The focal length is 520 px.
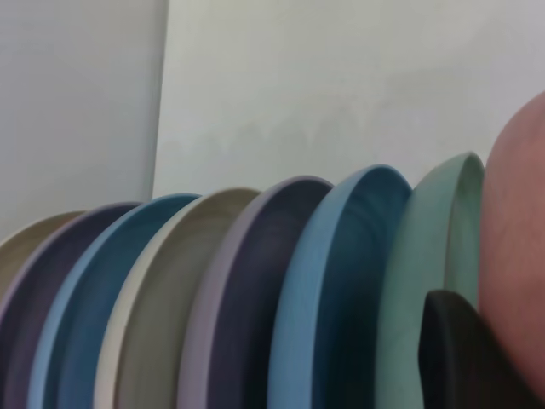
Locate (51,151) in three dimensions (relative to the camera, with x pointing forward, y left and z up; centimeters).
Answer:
(44.8, 19.3, 5.1)

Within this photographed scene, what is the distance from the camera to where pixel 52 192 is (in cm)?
44.8

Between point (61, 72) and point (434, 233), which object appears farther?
point (61, 72)

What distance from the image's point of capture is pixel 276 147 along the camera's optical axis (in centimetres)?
42.3

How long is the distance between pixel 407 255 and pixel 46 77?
14.90 inches

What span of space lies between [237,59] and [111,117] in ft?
0.448

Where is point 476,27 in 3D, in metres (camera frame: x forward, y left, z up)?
(0.365, -0.137, 0.127)

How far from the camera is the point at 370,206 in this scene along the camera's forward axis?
209mm

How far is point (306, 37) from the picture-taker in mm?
426

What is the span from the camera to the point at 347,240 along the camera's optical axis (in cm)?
19.2

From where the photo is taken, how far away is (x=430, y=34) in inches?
14.94

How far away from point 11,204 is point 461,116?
1.139 ft

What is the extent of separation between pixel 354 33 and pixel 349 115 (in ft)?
0.215

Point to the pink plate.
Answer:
(514, 256)

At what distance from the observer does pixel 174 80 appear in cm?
48.8

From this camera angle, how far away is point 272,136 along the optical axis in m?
0.426

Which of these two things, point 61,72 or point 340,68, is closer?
point 340,68

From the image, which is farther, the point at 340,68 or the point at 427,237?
the point at 340,68
